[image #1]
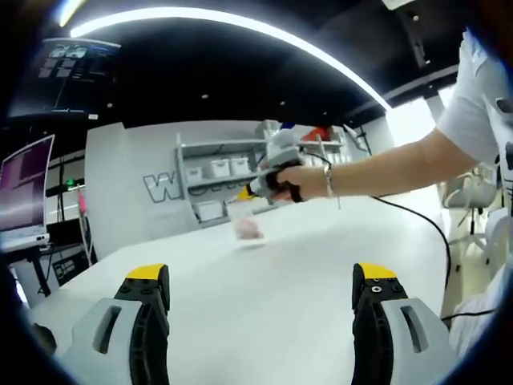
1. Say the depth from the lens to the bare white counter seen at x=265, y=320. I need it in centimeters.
Approximately 13.3 cm.
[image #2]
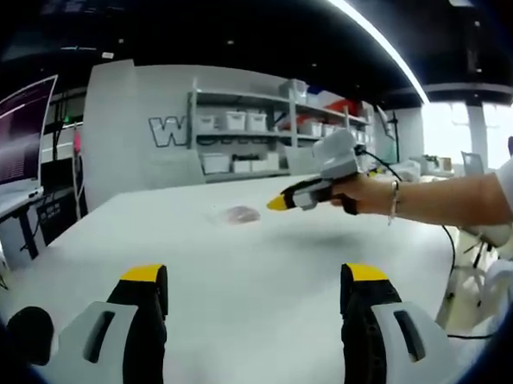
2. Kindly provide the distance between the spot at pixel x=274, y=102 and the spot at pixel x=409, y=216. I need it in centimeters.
Looks like 295.6 cm.
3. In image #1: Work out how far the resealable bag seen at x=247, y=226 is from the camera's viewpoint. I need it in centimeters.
40.1 cm or so.
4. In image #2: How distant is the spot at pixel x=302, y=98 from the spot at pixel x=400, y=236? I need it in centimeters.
Close to 320.5 cm.
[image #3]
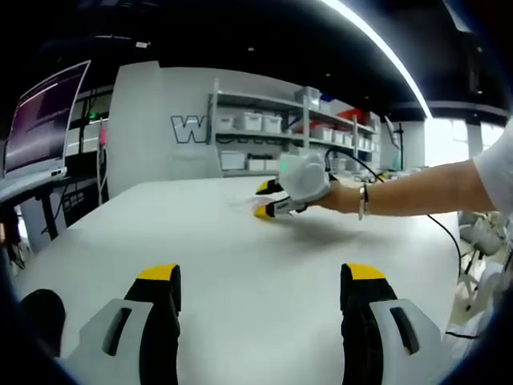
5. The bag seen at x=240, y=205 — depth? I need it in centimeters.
47.7 cm, roughly.
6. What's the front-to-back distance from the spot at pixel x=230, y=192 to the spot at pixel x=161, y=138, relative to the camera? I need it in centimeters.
Roughly 162.2 cm.
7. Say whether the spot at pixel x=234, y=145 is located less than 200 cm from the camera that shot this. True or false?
False
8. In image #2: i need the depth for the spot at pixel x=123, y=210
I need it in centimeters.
It's 55.7 cm away.
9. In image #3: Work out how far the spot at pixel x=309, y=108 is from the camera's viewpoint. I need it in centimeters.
It's about 275.7 cm away.
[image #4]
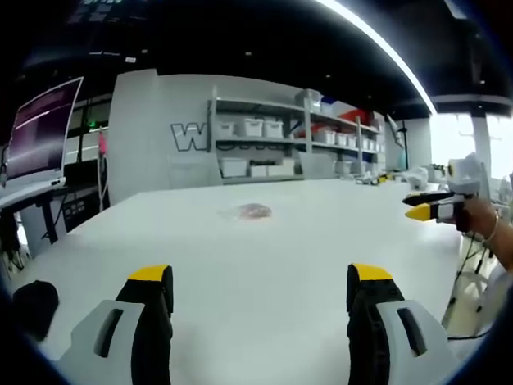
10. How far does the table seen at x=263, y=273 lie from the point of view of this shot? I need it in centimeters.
Maybe 20.0 cm.
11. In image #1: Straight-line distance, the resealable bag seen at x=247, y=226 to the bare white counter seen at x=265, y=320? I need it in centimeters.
Estimated: 27.3 cm.
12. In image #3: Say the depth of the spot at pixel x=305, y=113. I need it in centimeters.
267.4 cm or so.
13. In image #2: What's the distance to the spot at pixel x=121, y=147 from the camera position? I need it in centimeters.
It's about 209.9 cm away.
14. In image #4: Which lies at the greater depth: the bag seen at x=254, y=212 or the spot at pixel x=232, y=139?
The spot at pixel x=232, y=139 is deeper.
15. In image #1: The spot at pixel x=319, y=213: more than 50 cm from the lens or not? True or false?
True
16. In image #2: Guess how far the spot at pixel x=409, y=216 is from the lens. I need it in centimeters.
The spot at pixel x=409, y=216 sits about 20.9 cm away.
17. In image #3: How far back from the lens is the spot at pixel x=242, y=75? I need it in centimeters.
266.6 cm.
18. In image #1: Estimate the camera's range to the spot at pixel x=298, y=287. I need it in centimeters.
Roughly 18.6 cm from the viewpoint.
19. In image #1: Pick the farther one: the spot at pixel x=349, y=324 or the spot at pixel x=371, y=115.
The spot at pixel x=371, y=115 is further away.
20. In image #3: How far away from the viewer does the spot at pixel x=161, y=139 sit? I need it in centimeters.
I'd estimate 230.2 cm.
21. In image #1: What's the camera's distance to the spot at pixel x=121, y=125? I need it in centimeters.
Approximately 209.4 cm.
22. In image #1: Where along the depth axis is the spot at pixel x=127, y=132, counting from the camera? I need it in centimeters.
About 216.8 cm.
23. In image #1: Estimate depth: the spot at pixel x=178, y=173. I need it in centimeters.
I'd say 267.5 cm.
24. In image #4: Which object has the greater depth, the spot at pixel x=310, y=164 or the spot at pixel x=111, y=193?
The spot at pixel x=111, y=193 lies farther out.
